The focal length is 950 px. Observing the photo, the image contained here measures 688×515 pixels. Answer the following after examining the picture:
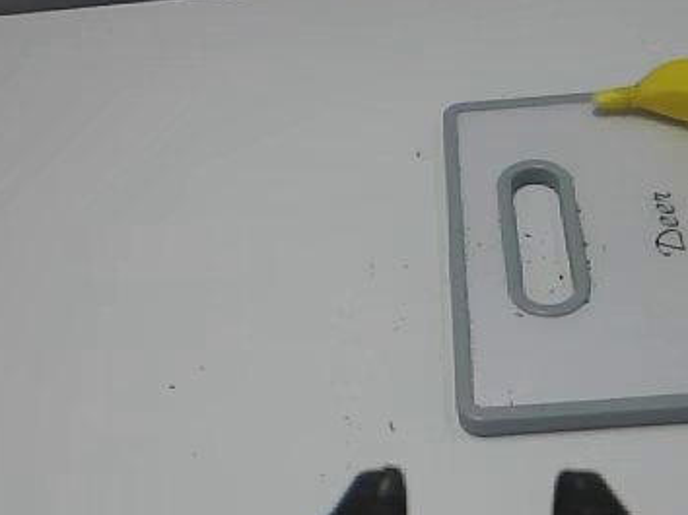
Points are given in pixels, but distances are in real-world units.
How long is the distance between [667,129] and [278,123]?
0.225 metres

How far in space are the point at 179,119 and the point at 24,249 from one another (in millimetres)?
122

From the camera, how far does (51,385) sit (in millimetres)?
461

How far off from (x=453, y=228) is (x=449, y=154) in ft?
0.191

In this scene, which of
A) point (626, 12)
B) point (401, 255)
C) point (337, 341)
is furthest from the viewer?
point (626, 12)

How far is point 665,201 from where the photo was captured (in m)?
0.474

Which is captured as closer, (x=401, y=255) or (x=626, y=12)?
(x=401, y=255)

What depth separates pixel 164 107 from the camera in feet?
1.983

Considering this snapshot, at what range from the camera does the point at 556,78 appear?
0.567 m

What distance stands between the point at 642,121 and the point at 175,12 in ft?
1.095

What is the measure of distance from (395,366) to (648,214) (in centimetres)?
15.2

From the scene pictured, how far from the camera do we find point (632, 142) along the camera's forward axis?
1.669ft

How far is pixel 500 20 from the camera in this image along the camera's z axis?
2.030ft

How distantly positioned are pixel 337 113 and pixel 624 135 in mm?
170

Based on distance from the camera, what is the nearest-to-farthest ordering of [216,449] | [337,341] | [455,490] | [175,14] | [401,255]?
[455,490], [216,449], [337,341], [401,255], [175,14]

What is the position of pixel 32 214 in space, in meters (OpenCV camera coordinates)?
(-0.168, -0.023, 0.551)

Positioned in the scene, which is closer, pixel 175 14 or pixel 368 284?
pixel 368 284

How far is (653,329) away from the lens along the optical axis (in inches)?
16.47

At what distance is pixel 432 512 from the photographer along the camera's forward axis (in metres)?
0.381

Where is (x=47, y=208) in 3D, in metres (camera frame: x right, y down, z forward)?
(-0.161, -0.026, 0.552)

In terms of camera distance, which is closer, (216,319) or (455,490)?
(455,490)

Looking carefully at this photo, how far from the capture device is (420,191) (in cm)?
51.6

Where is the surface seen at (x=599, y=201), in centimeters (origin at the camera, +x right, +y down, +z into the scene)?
(13.2, -2.9, 48.2)
